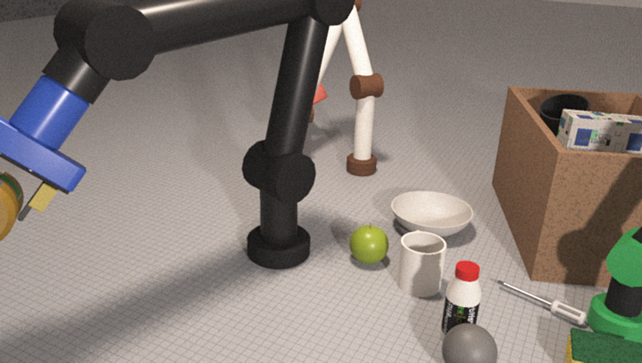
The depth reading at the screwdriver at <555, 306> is thirty-two inches.
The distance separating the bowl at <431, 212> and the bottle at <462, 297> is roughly fifteen inches.
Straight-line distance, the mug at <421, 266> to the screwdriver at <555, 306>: eight inches.
